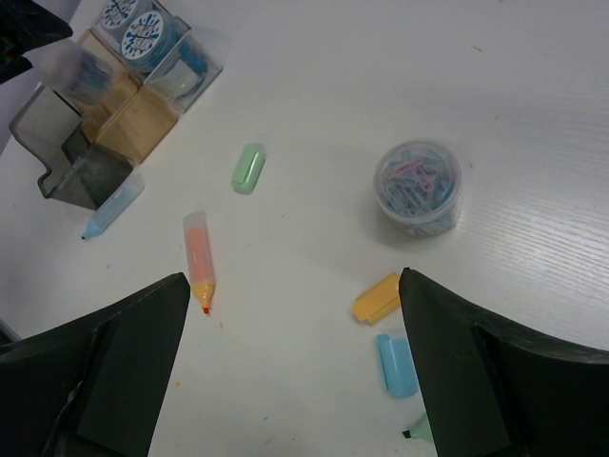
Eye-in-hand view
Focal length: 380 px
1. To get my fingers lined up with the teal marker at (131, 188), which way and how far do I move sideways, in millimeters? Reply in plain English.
To be in line with the teal marker at (131, 188), the fingertips should slide 199 millimeters to the left.
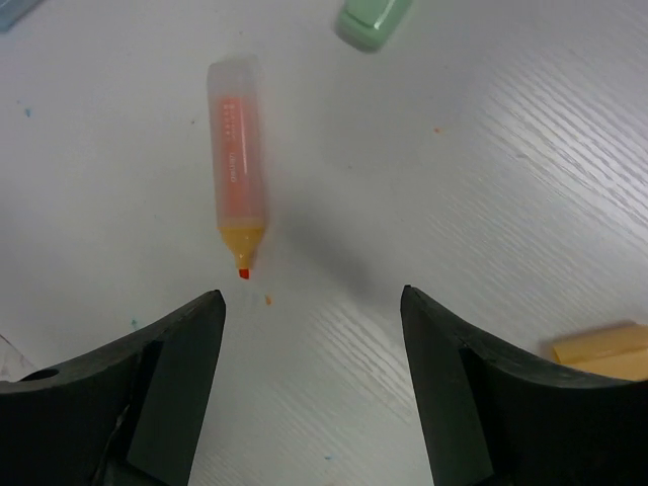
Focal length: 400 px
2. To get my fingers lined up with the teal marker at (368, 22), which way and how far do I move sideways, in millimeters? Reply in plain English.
To be in line with the teal marker at (368, 22), the fingertips should slide 23 millimeters to the right.
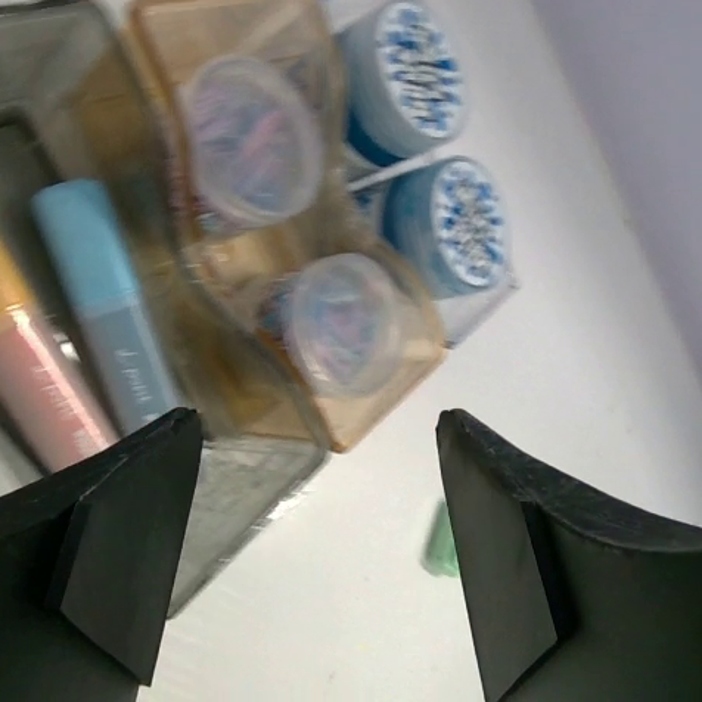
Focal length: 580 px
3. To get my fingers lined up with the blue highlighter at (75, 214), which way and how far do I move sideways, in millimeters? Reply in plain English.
To be in line with the blue highlighter at (75, 214), the fingertips should slide 80 millimeters to the left.
